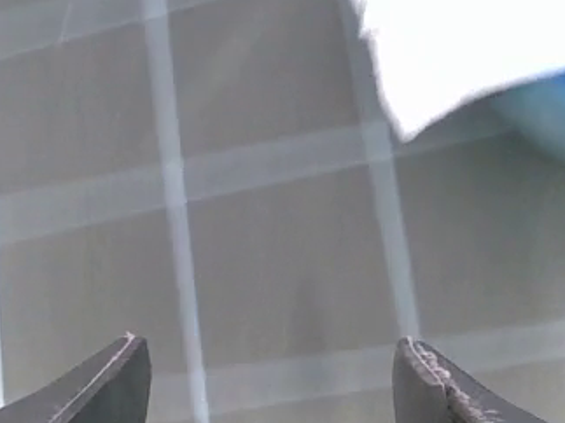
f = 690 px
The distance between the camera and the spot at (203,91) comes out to 36.6 cm.
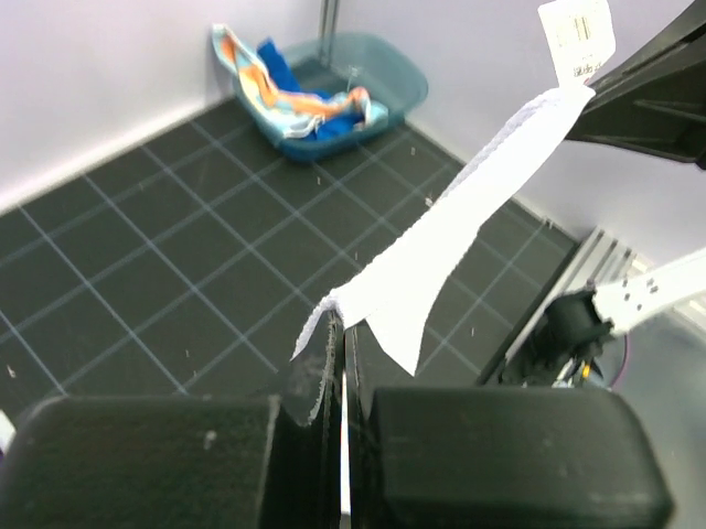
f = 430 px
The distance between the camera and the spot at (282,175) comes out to 78.8 cm.
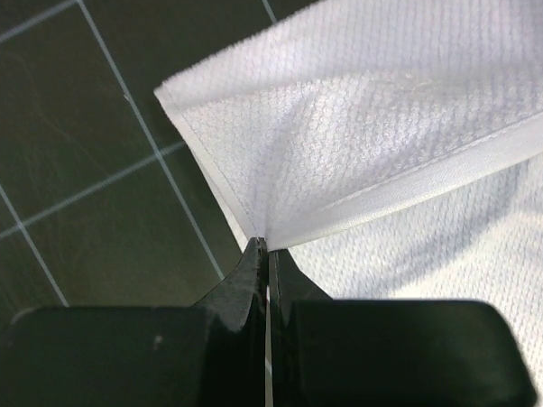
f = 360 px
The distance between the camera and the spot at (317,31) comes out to 20.8 cm.
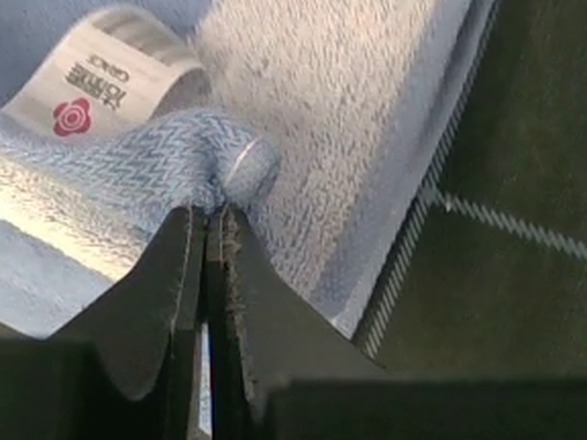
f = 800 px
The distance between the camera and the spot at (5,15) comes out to 19.5 cm.
